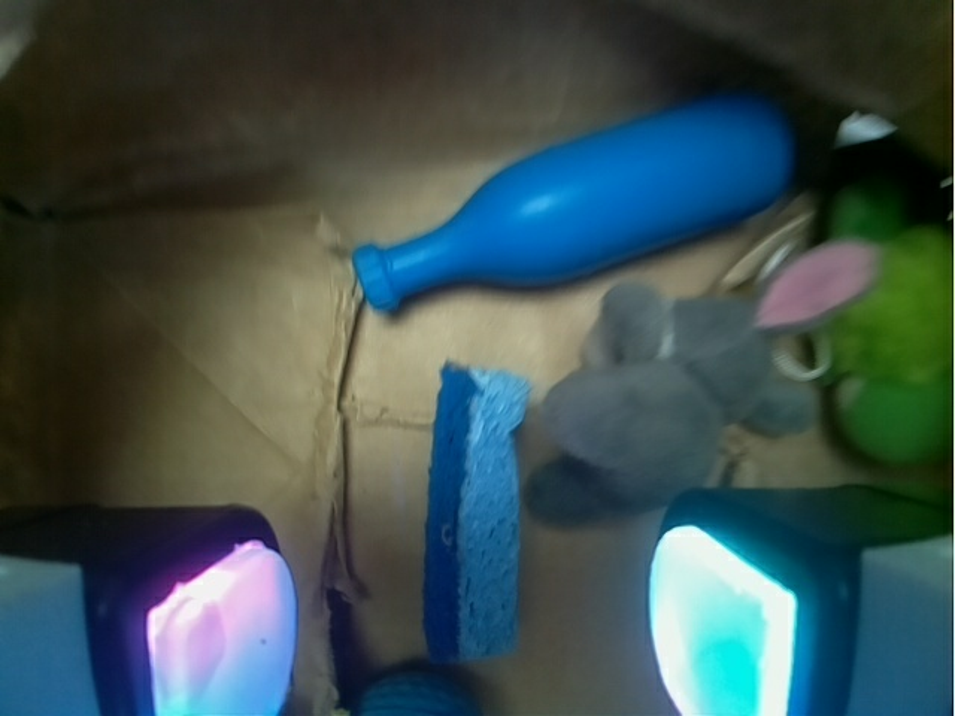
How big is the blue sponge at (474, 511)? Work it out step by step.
Actual size ≈ 6.5 cm
Edges: (466, 660), (482, 371)
Size in the image = √((482 − 466)² + (660 − 371)²) = 289 px
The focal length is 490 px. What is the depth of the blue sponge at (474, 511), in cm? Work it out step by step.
Distance from the camera = focal length × actual size / size in the image = 490 × 6.5 / 289 = 11.0 cm
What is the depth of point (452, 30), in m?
0.119
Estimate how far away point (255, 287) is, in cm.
13.7
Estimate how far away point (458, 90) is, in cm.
13.2
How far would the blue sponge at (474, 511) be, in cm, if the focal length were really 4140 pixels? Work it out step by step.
Distance from the camera = focal length × actual size / size in the image = 4140 × 6.5 / 289 = 93.1 cm
